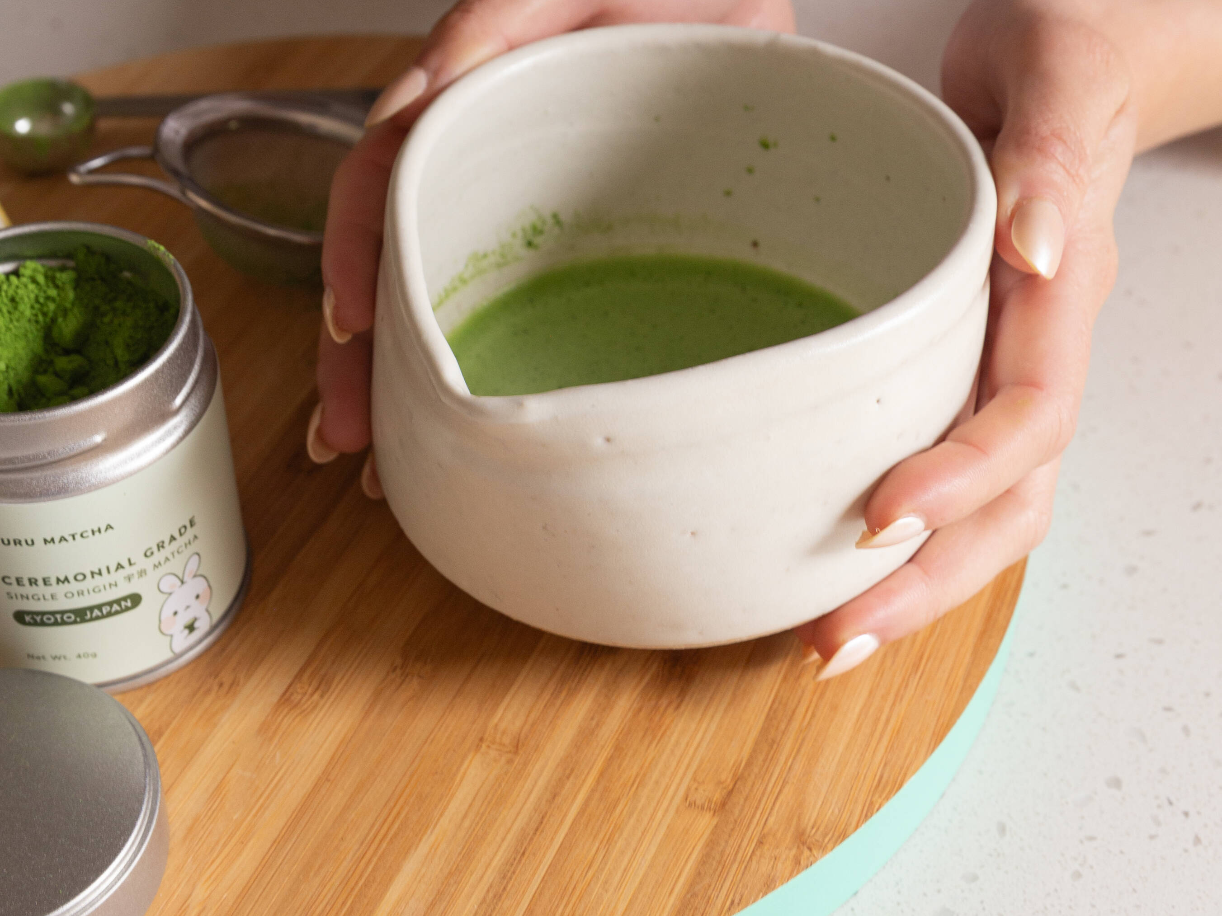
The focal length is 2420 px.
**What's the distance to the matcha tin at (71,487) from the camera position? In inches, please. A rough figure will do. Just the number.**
17

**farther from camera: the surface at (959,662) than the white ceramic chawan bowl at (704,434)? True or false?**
true

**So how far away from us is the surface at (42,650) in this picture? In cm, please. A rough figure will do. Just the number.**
46

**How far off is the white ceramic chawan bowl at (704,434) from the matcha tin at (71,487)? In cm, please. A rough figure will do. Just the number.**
11

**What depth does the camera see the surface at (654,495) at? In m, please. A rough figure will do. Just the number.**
0.41

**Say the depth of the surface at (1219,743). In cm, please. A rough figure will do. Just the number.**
49

